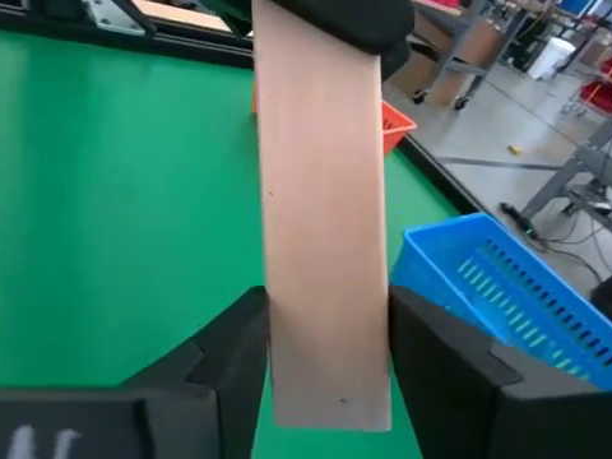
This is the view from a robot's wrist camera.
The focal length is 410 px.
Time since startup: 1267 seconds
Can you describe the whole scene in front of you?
My two dark gripper fingers are on either side of a long, flat-faced tan piece above a green surface. A blue plastic basket is on the right, and part of an orange basket shows behind the tan piece. Beyond the table there is a pale floor with wheeled metal frames and some cables.
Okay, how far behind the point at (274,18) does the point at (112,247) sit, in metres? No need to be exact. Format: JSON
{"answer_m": 0.15}
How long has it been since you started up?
1267 seconds
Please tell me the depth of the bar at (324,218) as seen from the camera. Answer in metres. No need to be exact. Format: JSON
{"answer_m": 0.10}
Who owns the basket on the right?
I can't tell who owns it from the photo.
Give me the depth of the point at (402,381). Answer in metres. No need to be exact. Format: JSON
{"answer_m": 0.09}
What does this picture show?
It shows my dark gripper fingers around a long tan rectangular piece over a green surface, with a blue basket to the right.
